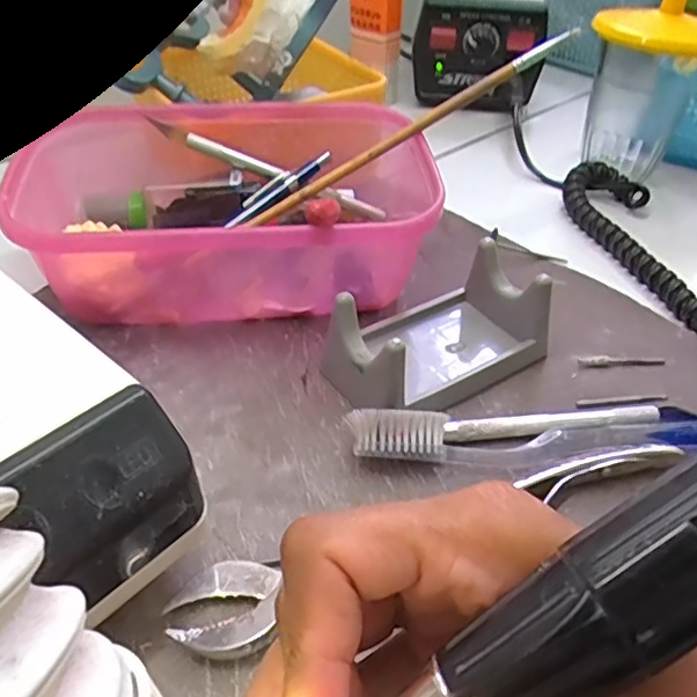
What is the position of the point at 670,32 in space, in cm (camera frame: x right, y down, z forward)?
(19.5, -19.1, 39.4)

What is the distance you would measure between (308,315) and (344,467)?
9.2cm

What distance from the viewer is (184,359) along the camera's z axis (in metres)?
0.300

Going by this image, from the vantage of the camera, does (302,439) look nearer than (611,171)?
Yes

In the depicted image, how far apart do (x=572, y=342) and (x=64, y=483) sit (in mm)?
238

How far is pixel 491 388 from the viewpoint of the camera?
0.292 m

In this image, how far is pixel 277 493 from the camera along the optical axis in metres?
0.245

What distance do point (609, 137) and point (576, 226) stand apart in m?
0.069

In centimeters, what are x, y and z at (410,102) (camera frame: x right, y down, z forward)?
(5.2, -20.6, 54.3)

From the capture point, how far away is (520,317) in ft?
0.985

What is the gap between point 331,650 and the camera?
129mm

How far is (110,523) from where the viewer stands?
176 millimetres

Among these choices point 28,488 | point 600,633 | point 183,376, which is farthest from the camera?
point 183,376

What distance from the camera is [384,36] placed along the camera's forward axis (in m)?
0.505

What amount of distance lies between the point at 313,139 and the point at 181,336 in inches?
6.07

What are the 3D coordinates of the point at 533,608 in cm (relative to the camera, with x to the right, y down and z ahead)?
(3.4, 4.8, 12.1)

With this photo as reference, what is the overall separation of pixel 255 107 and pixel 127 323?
137 mm

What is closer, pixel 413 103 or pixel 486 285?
pixel 486 285

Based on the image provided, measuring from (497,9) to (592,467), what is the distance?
0.385 metres

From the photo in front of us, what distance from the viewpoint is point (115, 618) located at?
0.674ft

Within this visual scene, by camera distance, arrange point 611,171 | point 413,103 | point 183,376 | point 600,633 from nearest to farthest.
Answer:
point 600,633 → point 183,376 → point 611,171 → point 413,103

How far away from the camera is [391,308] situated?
33.5cm

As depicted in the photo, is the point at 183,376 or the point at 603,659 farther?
the point at 183,376
